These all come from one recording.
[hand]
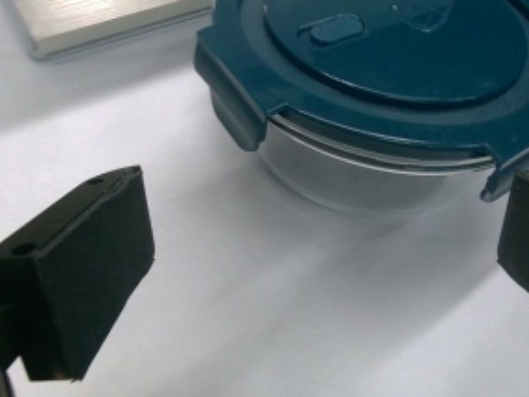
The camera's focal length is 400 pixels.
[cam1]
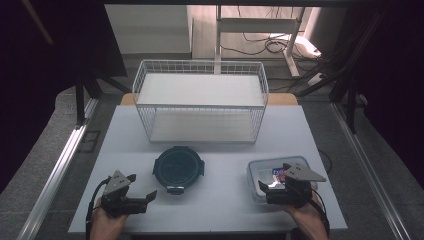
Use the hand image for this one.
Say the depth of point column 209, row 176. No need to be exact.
8in
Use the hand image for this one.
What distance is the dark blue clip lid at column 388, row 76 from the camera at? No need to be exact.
5in
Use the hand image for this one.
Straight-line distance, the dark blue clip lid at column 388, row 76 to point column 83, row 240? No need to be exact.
4in
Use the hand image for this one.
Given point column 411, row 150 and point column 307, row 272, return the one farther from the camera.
point column 307, row 272
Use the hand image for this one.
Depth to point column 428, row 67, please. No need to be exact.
6in
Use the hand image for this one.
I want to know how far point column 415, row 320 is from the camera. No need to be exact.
6in
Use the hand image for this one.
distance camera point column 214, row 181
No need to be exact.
8in
